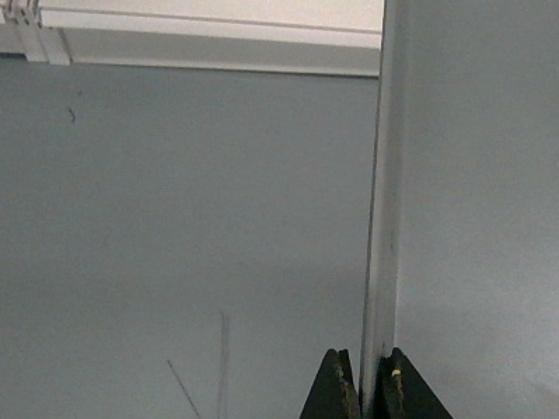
Which has the larger depth value, point column 401, row 394 or point column 384, row 224?
a: point column 401, row 394
b: point column 384, row 224
=> b: point column 384, row 224
Which has the larger depth value, point column 31, row 17 or point column 464, row 262?
a: point column 464, row 262
b: point column 31, row 17
=> b: point column 31, row 17
Which has the larger depth value, point column 412, row 6 or point column 447, row 231?
a: point column 412, row 6
b: point column 447, row 231
=> a: point column 412, row 6
Say the depth of point column 405, row 84.
a: 80 cm
b: 23 cm
c: 12 cm
d: 43 cm
=> c: 12 cm
Could you tell me how far apart point column 447, row 231 and point column 31, row 17 really are?
a: 73 cm
b: 107 cm
c: 50 cm
d: 157 cm
=> b: 107 cm
Please determine how far apart point column 384, row 224 and point column 401, row 394 are.
a: 4 cm
b: 2 cm
=> a: 4 cm
